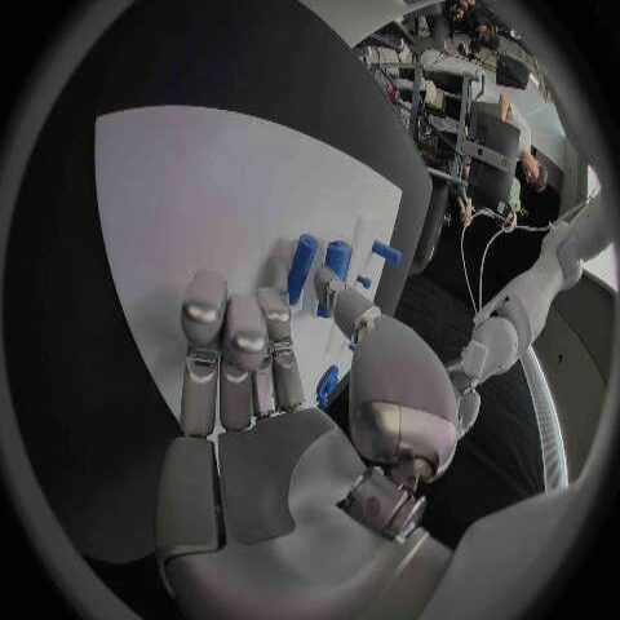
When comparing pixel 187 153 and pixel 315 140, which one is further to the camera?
pixel 315 140

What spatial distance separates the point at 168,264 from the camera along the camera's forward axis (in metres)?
0.08

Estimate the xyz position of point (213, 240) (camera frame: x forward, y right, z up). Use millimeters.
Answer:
(93, -56, 33)

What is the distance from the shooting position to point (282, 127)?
91 millimetres

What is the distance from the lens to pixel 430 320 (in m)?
1.70

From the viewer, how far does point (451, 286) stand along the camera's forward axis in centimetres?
221.4

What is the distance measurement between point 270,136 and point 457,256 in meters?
3.15

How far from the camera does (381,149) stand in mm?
178

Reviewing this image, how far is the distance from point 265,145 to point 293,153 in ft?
0.08

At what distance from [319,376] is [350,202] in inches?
9.51

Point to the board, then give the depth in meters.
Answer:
(180, 208), 0.071 meters

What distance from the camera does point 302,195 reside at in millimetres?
127

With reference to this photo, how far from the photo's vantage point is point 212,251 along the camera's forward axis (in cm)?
9.5

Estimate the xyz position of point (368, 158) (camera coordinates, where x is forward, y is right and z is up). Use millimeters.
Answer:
(168, 76, 144)

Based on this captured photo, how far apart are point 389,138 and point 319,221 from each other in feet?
0.55

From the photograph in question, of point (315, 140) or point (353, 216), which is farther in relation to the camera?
point (353, 216)

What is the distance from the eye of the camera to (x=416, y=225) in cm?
45.6

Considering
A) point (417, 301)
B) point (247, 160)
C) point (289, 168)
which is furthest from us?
point (417, 301)
